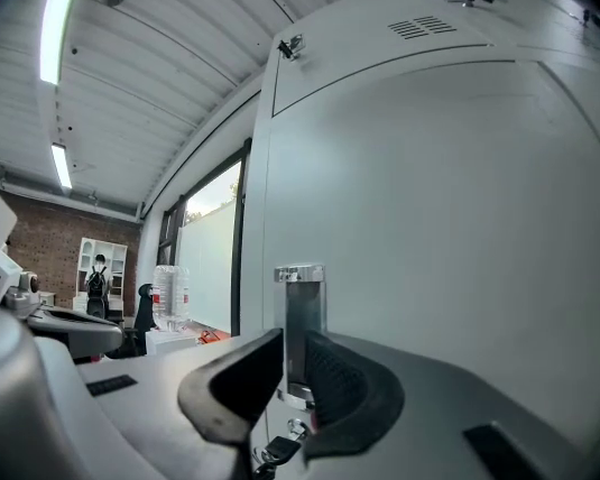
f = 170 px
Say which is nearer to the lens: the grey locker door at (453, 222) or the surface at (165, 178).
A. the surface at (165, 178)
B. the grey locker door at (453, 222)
B.

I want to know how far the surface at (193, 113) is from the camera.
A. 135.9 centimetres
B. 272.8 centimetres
A.

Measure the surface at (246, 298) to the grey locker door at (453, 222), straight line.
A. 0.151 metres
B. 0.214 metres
A.

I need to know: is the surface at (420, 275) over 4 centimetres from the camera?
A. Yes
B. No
A.

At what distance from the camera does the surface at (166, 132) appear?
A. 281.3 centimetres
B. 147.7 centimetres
B.

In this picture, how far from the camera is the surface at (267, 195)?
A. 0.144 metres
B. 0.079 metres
A.

